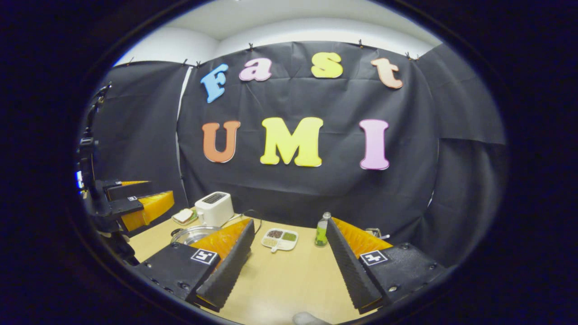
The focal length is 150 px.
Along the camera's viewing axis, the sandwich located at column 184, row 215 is 622 mm out.
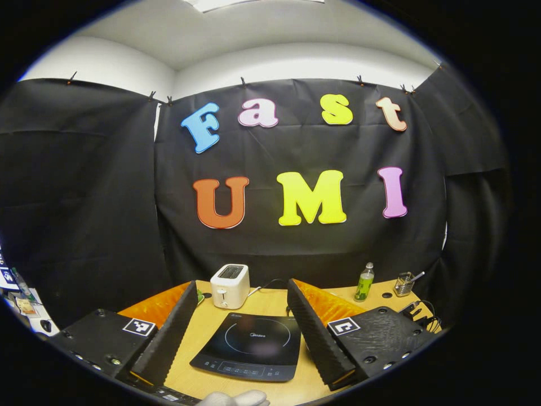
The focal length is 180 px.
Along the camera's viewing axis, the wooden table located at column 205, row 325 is 456 mm out.
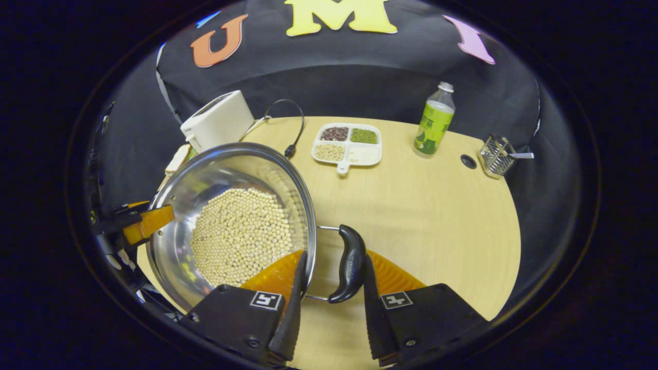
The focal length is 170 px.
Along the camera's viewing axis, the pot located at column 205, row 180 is 212 mm out.
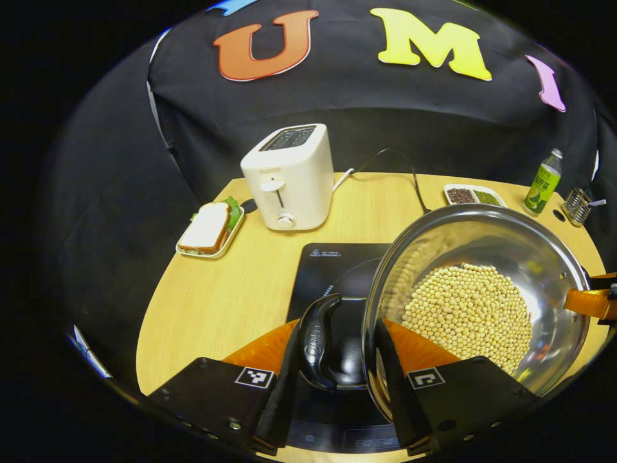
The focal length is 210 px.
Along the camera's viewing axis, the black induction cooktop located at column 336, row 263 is 246 mm out.
